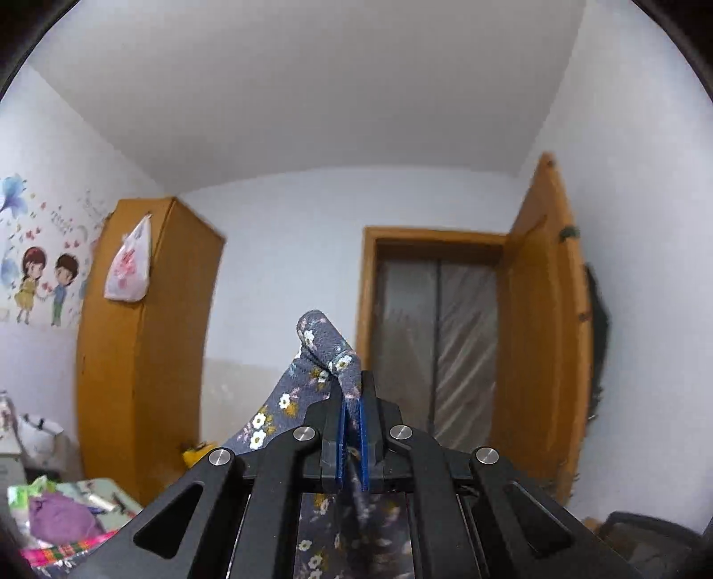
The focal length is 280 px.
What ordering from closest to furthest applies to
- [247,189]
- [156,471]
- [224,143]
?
[156,471] → [224,143] → [247,189]

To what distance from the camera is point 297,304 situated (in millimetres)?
1549

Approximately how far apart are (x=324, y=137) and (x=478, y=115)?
91.1 centimetres

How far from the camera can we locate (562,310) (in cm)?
70.3

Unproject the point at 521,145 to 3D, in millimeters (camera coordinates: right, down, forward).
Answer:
(1001, -980, 1228)

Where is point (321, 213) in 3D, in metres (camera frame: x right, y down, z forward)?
(-0.208, -0.602, 1.667)

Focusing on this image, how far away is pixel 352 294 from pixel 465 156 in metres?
1.127

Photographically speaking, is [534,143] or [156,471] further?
[534,143]

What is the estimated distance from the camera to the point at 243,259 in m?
1.683

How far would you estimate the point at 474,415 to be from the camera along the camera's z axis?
59.84 inches

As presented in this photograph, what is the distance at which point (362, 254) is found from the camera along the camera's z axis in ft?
5.088

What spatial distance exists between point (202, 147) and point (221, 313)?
1.169m

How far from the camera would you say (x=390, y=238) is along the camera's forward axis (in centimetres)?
154.3

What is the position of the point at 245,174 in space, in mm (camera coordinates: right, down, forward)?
(-813, -1007, 1792)

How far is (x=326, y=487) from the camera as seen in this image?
0.067m

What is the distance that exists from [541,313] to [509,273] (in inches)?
21.24

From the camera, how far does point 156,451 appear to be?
1050 millimetres

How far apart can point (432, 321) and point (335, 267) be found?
0.682 m

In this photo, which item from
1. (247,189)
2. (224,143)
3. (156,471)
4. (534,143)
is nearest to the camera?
(156,471)

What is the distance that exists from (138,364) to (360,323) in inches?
45.66

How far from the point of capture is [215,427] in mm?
1459

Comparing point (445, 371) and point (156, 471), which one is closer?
point (156, 471)
